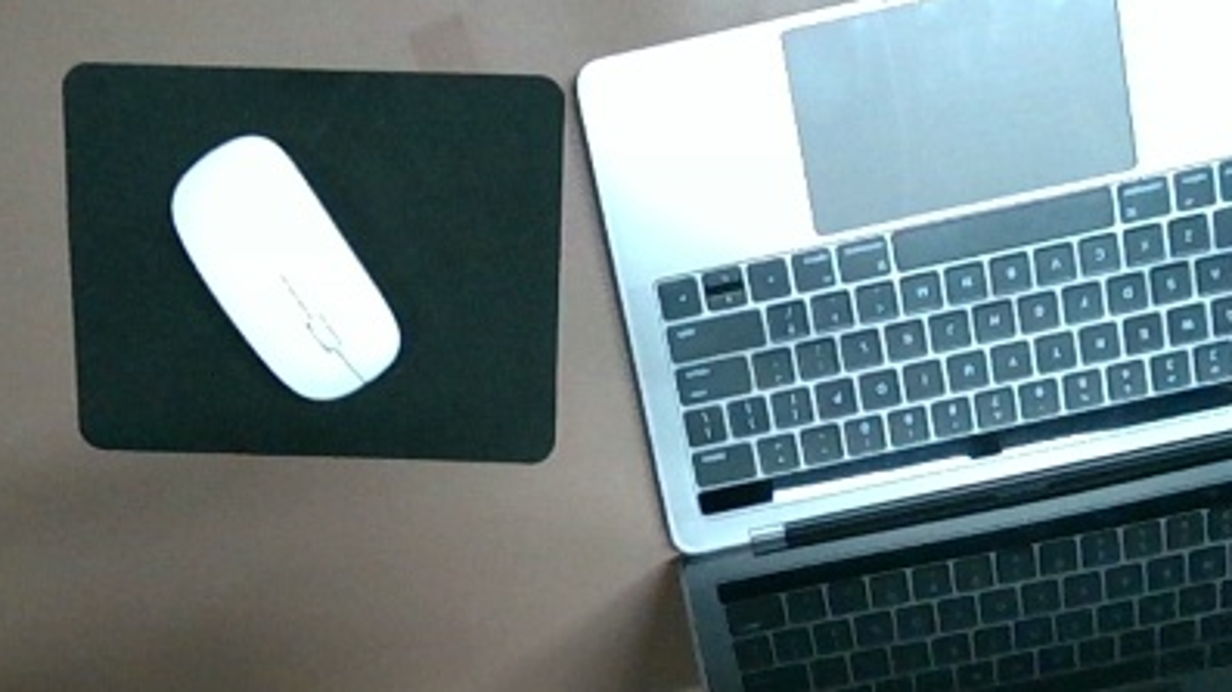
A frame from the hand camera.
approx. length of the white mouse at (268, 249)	11.2 centimetres
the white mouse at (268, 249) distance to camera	48.3 centimetres
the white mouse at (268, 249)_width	5.6 centimetres
